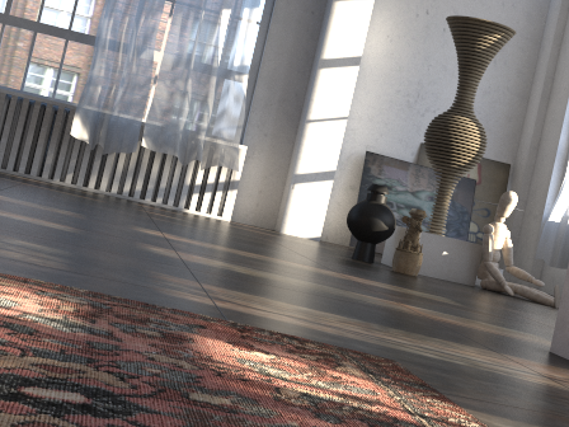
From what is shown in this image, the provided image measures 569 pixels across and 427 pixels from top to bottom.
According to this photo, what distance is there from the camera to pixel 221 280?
4.69 m

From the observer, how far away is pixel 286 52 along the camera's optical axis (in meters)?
12.9

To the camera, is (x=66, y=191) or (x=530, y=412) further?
(x=66, y=191)

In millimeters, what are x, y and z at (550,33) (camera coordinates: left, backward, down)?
(-3167, -13135, -2139)

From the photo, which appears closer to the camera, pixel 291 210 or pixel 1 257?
pixel 1 257

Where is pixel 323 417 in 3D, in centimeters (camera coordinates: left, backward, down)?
(-7, -209, 37)

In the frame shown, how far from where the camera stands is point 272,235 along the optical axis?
11.2 m

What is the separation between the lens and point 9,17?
40.6 feet

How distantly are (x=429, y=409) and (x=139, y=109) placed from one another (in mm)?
9816

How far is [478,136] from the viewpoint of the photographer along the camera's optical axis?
9860 mm

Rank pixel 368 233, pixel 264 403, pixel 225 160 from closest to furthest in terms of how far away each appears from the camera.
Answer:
pixel 264 403
pixel 368 233
pixel 225 160

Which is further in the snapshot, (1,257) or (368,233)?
(368,233)

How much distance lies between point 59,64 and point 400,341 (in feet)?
30.7

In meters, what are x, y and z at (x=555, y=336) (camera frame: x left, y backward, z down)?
(-1.15, -4.71, 0.52)

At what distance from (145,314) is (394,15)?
10.6 m

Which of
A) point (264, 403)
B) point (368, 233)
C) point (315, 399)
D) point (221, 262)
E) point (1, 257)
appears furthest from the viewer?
point (368, 233)

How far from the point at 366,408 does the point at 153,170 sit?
10281 mm

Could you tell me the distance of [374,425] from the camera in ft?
6.95

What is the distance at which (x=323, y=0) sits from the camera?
12940 mm

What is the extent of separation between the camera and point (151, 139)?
11748 mm

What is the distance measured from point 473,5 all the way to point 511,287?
16.1 feet

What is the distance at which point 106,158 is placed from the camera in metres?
12.3

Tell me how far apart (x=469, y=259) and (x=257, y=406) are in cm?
789
